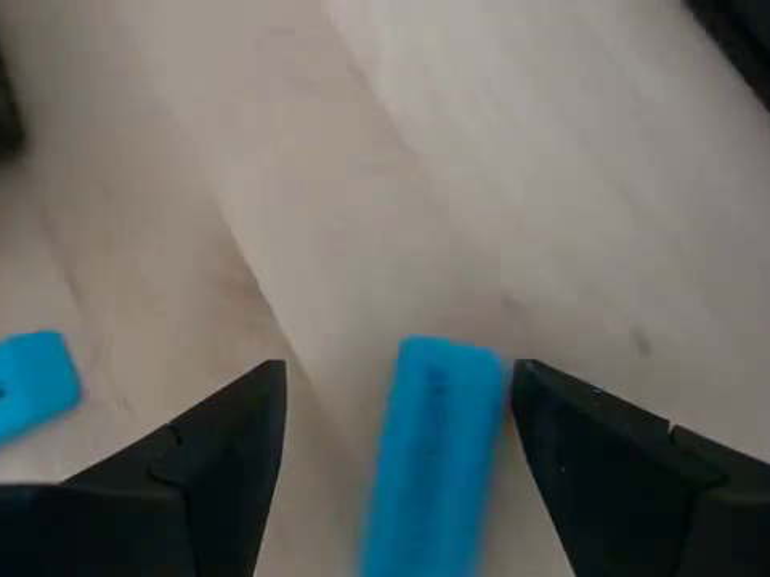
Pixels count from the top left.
Measured from the fingertips in the gripper frame, the blue eraser at column 13, row 387 lies 10cm left, 1cm down and 2cm forward.
